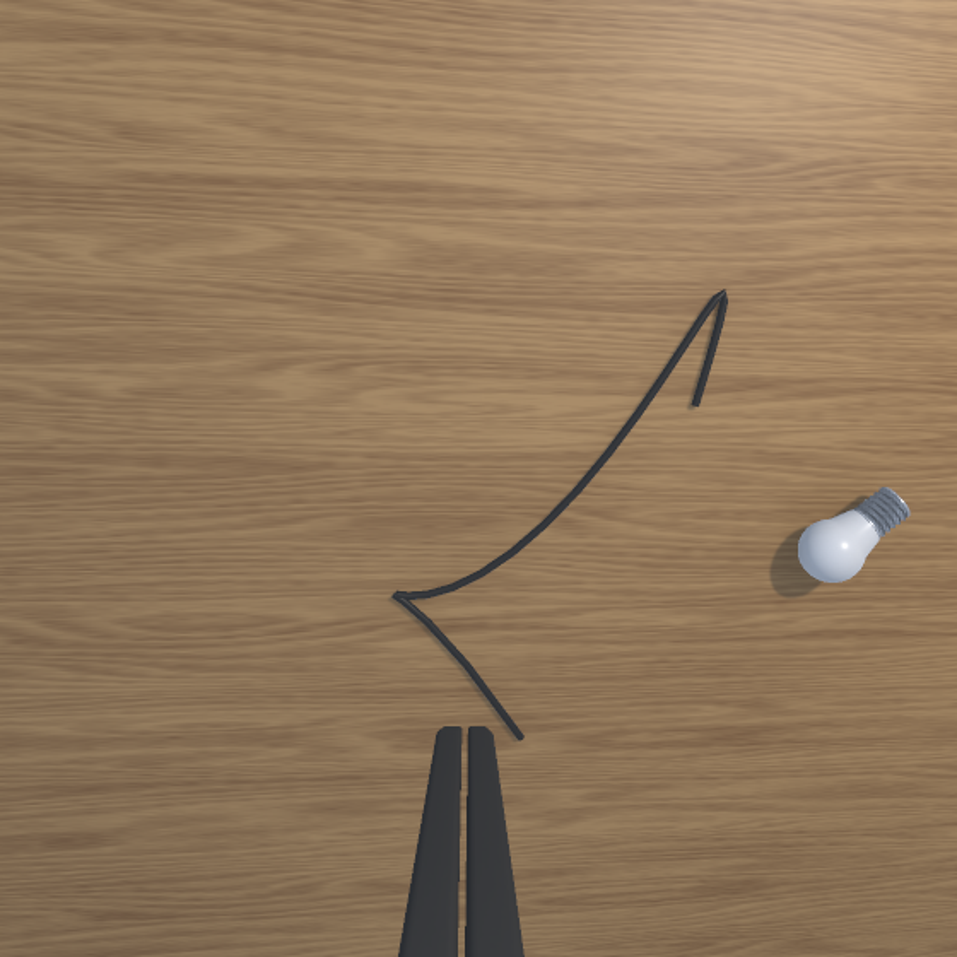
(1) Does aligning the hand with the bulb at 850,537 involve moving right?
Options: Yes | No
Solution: Yes
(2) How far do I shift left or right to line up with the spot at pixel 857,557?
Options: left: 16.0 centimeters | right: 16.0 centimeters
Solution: right: 16.0 centimeters
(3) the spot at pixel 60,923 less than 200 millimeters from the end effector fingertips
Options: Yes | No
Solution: No
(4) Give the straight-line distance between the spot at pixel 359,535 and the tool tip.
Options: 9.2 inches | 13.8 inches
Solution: 9.2 inches
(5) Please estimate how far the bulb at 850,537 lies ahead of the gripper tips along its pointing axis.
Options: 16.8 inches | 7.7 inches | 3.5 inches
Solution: 7.7 inches
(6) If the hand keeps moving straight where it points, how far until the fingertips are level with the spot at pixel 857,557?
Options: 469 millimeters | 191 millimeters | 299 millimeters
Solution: 191 millimeters
